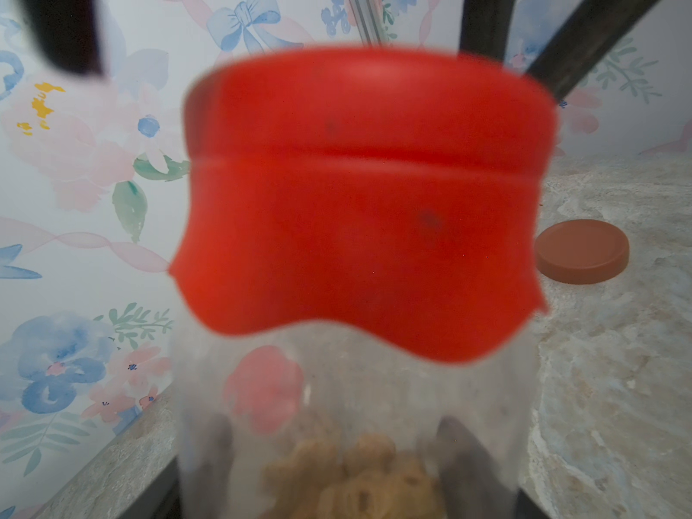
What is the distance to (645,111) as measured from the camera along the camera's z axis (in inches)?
16.96

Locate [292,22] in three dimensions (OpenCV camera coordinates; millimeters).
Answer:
(-101, -412, 542)

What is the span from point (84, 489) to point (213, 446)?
1.818 feet

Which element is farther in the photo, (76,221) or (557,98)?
(76,221)

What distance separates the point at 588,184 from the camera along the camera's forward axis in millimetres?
416

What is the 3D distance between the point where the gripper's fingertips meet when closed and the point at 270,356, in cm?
3.4

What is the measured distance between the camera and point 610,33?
64 mm

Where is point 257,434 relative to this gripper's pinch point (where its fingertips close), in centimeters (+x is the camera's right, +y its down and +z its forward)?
(-1.4, -1.8, -3.6)

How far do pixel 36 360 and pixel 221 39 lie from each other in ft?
1.805

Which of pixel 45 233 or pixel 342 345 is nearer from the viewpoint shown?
pixel 342 345

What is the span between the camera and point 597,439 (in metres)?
0.228

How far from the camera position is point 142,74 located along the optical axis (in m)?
0.425

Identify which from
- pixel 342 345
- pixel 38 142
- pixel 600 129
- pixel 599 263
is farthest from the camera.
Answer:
pixel 600 129

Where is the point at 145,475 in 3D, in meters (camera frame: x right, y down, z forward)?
(-0.277, 0.278, 0.382)

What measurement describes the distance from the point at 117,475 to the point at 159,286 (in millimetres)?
267

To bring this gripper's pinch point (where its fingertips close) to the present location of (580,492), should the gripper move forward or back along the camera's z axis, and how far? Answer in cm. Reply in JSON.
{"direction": "forward", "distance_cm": 11.7}

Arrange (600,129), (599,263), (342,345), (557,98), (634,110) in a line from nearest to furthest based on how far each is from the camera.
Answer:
(557,98)
(342,345)
(599,263)
(634,110)
(600,129)

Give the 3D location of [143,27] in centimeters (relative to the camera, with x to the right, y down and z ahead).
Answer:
(-29.7, -31.8, 41.6)

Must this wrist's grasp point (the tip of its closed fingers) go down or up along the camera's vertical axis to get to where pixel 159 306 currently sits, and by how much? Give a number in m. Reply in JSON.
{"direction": "down", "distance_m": 0.027}

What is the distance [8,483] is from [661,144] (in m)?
1.074

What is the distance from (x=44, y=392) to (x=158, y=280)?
219mm

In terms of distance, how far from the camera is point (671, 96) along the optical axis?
408 millimetres

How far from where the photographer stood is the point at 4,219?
1.194ft

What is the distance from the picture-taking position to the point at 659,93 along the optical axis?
41.3 cm

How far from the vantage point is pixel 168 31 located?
43.5 centimetres

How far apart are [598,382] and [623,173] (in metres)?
0.300

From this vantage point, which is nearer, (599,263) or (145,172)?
(599,263)
